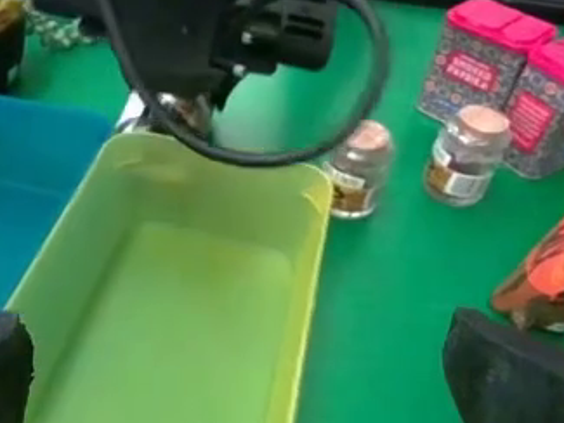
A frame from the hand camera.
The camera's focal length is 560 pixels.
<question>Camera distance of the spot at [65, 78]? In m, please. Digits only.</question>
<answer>0.460</answer>
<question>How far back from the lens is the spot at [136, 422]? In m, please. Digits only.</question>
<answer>0.261</answer>
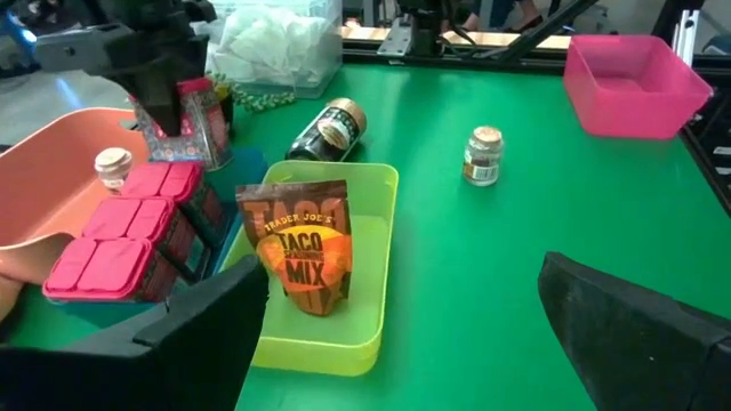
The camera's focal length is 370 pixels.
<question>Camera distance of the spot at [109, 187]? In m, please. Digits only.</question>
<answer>0.408</answer>
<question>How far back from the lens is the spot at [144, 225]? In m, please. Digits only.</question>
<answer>0.281</answer>
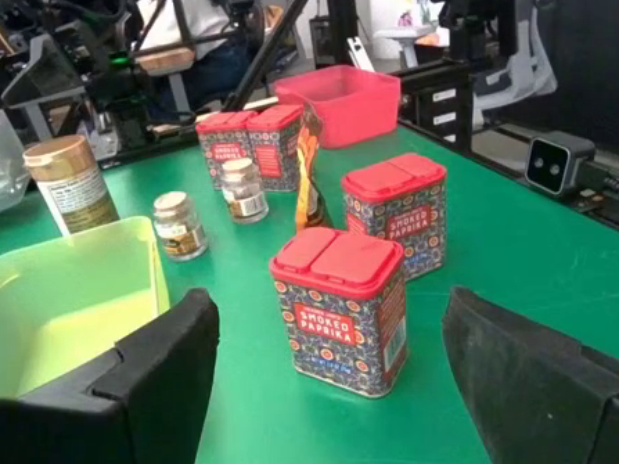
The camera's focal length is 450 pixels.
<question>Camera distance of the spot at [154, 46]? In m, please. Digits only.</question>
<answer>2.060</answer>
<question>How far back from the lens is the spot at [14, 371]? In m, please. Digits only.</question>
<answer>0.299</answer>
